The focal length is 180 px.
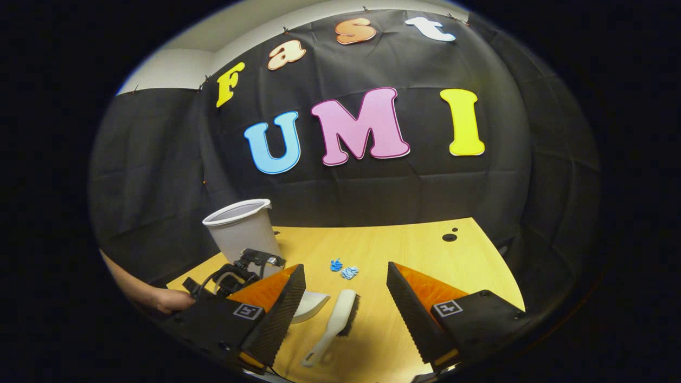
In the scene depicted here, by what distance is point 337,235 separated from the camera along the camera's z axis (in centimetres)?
67.7

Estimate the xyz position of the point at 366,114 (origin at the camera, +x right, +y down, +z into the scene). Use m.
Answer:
(0.091, -0.311, 0.552)

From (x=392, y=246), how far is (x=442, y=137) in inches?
17.77

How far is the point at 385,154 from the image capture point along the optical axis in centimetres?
58.0

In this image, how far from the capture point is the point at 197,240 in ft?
2.415

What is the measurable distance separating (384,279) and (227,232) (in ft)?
1.394

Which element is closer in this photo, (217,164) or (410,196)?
(410,196)

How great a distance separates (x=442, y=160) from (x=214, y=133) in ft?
4.040

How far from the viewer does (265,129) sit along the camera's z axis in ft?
2.319

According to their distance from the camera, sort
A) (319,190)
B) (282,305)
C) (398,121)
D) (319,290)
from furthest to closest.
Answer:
(319,190) → (398,121) → (319,290) → (282,305)

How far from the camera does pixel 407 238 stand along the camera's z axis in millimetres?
548

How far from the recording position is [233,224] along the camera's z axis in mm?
371

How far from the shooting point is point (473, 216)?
0.536 m

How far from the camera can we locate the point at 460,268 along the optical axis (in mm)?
326

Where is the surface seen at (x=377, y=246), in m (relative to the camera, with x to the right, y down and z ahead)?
(0.124, 0.207, 0.543)

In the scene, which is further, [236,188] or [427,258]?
[236,188]

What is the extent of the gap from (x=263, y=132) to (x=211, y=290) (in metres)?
0.770
